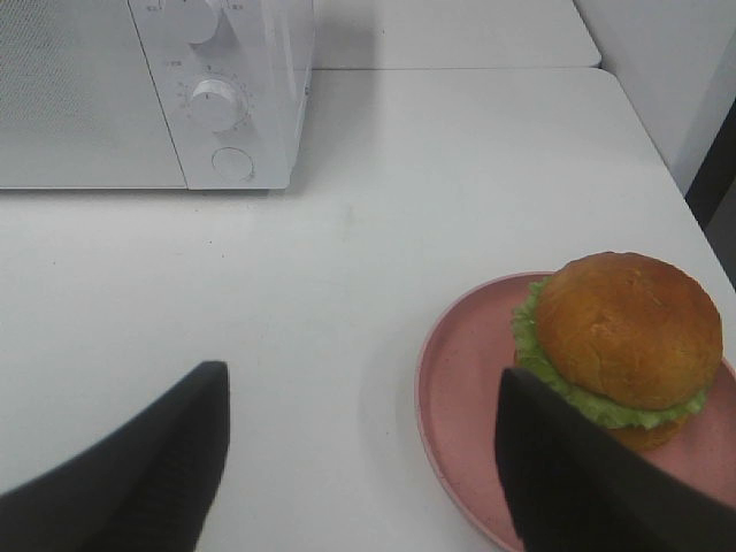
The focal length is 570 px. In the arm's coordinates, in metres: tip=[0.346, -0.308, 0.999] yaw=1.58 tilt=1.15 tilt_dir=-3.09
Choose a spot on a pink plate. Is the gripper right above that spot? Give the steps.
Pink plate: at (460, 380)
Going straight down, the gripper lands: below the image
Error right in the image ≈ 0.048 m
Error up in the image ≈ 0.151 m
Image right, in the arm's axes = (cos(yaw), sin(yaw)) = (cos(1.58), sin(1.58)) = (-0.009, 1.000)
Image up, in the arm's axes = (-sin(yaw), cos(yaw)) = (-1.000, -0.009)
Move = error right × image right + error up × image up = 0.048 × (-0.009, 1.000) + 0.151 × (-1.000, -0.009) = (-0.151, 0.047) m
Goal = tip + move = (0.346, -0.308) + (-0.151, 0.047) = (0.195, -0.261) m
Length of the move = √((-0.151)² + 0.047²) = 0.158 m
Lined up (within 0.02 m)? 0.158 ≥ 0.02, so no
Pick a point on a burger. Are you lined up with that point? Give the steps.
Burger: at (628, 328)
Going straight down, the gripper lands: below the image
Error right in the image ≈ 0.133 m
Error up in the image ≈ 0.131 m
Image right, in the arm's axes = (cos(yaw), sin(yaw)) = (cos(1.58), sin(1.58)) = (-0.009, 1.000)
Image up, in the arm's axes = (-sin(yaw), cos(yaw)) = (-1.000, -0.009)
Move = error right × image right + error up × image up = 0.133 × (-0.009, 1.000) + 0.131 × (-1.000, -0.009) = (-0.132, 0.132) m
Goal = tip + move = (0.346, -0.308) + (-0.132, 0.132) = (0.214, -0.176) m
Length of the move = √((-0.132)² + 0.132²) = 0.187 m
Lined up (within 0.02 m)? 0.187 ≥ 0.02, so no
